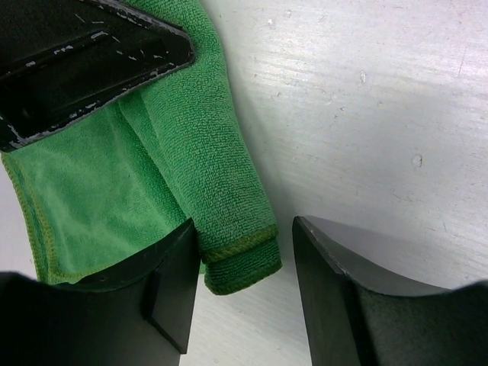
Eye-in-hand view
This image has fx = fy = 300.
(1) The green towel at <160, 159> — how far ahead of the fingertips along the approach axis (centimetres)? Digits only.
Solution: 2.7
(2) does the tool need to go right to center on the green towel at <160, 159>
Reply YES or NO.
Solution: NO.
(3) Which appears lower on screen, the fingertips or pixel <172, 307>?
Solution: Pixel <172, 307>.
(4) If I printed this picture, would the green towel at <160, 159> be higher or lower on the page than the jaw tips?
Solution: Higher.
